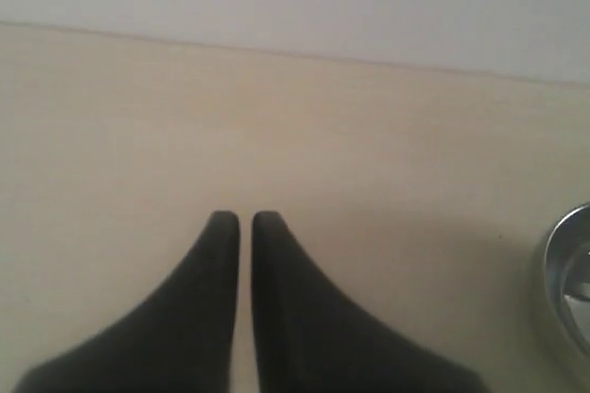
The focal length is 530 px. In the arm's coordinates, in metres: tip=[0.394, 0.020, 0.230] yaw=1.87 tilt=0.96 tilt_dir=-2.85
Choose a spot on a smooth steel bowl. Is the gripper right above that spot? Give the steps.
Smooth steel bowl: pixel (575, 278)
Going straight down, the gripper lands: below the image
Gap right in the image ≈ 0.217 m
Gap up in the image ≈ 0.075 m
Image right, in the arm's axes = (cos(yaw), sin(yaw)) = (cos(1.87), sin(1.87)) = (-0.295, 0.956)
Image up, in the arm's axes = (-sin(yaw), cos(yaw)) = (-0.956, -0.295)
Move = gap right * image right + gap up * image up = 0.217 * (-0.295, 0.956) + 0.075 * (-0.956, -0.295) = (-0.136, 0.185) m
Goal = tip + move = (0.394, 0.020) + (-0.136, 0.185) = (0.258, 0.205) m
Length of the move = sqrt((-0.136)^2 + 0.185^2) = 0.230 m
Lined up (within 0.02 m)? 0.230 >= 0.02, so no
